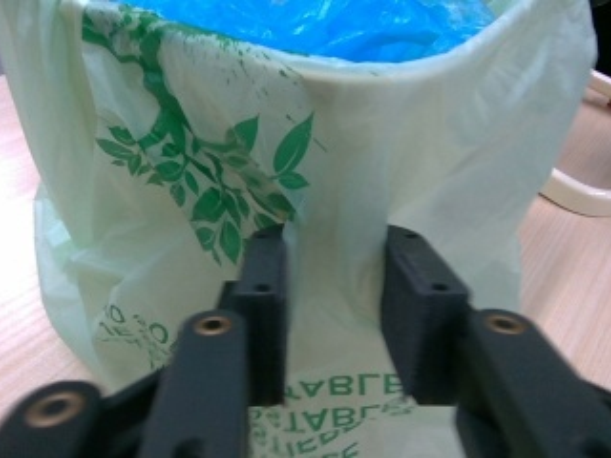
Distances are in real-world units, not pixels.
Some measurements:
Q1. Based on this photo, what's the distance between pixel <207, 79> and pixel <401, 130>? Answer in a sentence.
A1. Pixel <207, 79> and pixel <401, 130> are 40 millimetres apart.

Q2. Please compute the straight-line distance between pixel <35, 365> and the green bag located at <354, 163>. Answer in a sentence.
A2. The direct distance between pixel <35, 365> and the green bag located at <354, 163> works out to 182 millimetres.

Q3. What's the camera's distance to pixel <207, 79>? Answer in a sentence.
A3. The z-distance from the camera to pixel <207, 79> is 80 millimetres.

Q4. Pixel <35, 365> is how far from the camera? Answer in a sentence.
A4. Looking through the camera, pixel <35, 365> is about 184 millimetres away.

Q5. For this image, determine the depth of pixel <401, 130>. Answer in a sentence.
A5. The z-distance from the camera to pixel <401, 130> is 84 millimetres.

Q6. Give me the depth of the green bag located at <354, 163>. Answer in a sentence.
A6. From the lens, the green bag located at <354, 163> is about 83 millimetres away.

